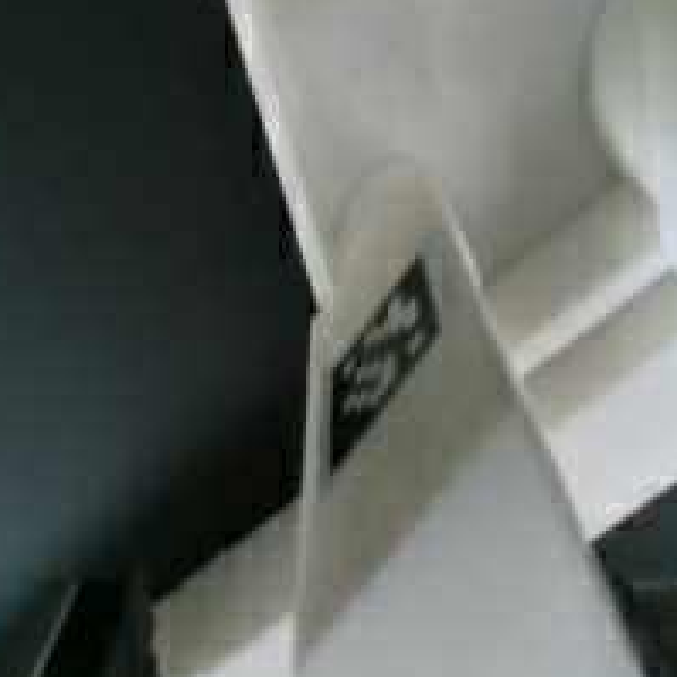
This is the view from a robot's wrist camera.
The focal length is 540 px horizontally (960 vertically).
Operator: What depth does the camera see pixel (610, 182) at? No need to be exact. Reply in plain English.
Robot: The depth of pixel (610, 182) is 14 cm.
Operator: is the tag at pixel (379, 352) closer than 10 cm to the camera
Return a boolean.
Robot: true
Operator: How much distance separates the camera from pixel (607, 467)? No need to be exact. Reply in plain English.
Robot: From the lens, pixel (607, 467) is about 13 cm away.
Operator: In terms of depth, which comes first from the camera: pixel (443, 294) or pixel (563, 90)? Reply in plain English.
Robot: Pixel (443, 294) and pixel (563, 90) differ in depth, and the closer of them is pixel (443, 294).
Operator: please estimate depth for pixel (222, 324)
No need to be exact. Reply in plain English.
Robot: Pixel (222, 324) lies at roughly 15 cm from the camera.
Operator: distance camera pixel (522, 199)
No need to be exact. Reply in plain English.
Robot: Measured from the camera, pixel (522, 199) is 14 cm away.
